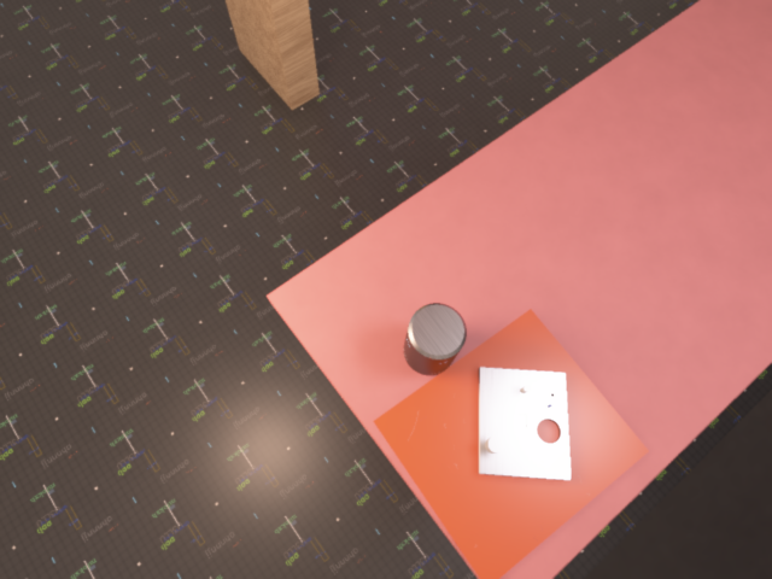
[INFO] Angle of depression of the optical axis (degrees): 69
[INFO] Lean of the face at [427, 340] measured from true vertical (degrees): 90
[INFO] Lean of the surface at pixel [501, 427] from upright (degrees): 90
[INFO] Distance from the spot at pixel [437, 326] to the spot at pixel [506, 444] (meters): 0.196
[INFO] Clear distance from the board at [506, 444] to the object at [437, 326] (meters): 0.038
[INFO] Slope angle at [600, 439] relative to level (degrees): 0
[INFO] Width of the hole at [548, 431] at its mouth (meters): 0.034
